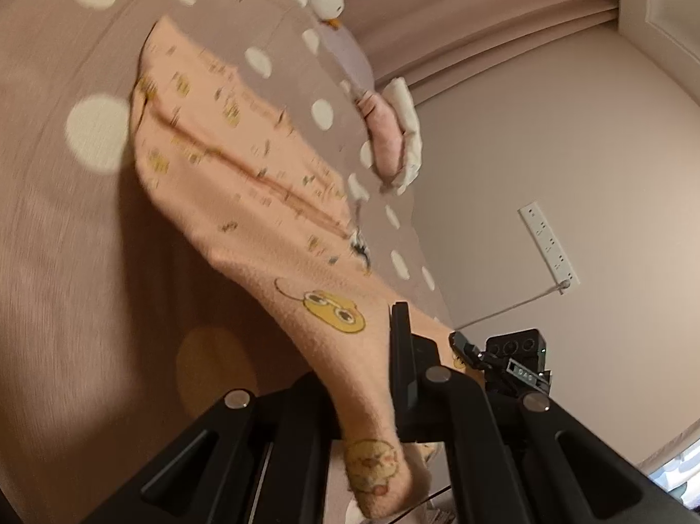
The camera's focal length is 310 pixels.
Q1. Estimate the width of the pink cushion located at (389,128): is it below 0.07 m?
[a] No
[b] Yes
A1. a

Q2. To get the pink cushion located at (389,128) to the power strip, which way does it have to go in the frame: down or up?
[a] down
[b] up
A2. a

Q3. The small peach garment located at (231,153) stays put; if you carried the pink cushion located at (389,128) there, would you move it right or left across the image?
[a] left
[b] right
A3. a

